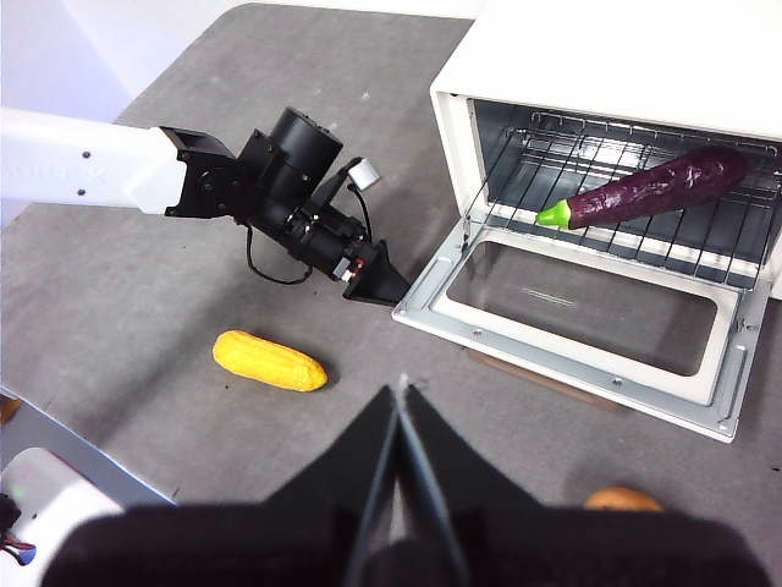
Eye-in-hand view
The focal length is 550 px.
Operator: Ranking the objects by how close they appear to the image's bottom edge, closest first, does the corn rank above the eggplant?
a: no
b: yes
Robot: b
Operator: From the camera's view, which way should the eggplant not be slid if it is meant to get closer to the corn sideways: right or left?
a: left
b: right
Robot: b
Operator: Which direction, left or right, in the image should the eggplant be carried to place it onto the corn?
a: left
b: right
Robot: a
